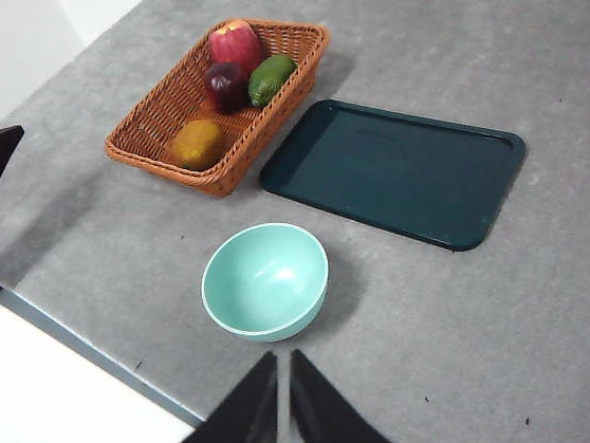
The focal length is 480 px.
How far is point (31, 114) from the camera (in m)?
0.81
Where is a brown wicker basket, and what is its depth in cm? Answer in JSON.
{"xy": [140, 142], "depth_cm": 63.4}
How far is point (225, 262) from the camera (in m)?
0.48
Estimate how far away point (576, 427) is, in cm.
35.4
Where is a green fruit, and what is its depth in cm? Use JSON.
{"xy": [269, 76], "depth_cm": 60.6}
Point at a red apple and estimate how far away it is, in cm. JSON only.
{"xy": [234, 42], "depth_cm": 64.6}
